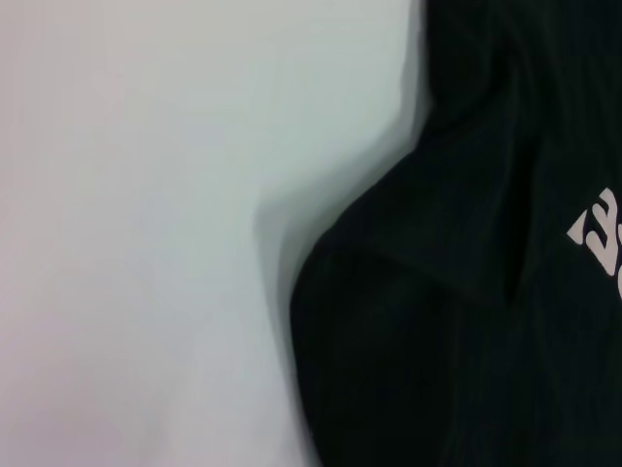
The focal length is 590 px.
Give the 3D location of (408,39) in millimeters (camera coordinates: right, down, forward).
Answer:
(45, -85, 256)

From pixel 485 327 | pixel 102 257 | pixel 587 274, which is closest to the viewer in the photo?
pixel 102 257

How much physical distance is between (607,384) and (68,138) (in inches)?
11.53

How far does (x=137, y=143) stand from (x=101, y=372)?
6.3 centimetres

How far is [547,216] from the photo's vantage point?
0.289m

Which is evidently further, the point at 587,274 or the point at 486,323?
the point at 587,274

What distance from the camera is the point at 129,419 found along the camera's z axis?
0.156 meters

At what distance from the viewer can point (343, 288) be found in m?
0.207

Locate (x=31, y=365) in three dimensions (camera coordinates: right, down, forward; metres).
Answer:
(-0.065, 0.031, 0.142)

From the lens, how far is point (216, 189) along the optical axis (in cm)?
18.3

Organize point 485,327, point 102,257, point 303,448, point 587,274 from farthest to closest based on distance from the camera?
point 587,274 → point 485,327 → point 303,448 → point 102,257

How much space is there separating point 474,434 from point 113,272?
161mm

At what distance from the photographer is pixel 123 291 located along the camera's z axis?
159mm

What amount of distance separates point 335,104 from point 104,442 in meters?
0.138

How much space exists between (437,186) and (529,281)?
0.074 metres

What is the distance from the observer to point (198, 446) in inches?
6.61

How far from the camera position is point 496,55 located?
27.9cm

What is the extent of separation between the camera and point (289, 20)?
0.696 ft

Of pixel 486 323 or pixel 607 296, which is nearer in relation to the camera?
pixel 486 323

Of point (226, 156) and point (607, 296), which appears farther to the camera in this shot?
point (607, 296)

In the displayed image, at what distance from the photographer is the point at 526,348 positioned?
10.66 inches

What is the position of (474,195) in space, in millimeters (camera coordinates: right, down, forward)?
(72, -18, 251)
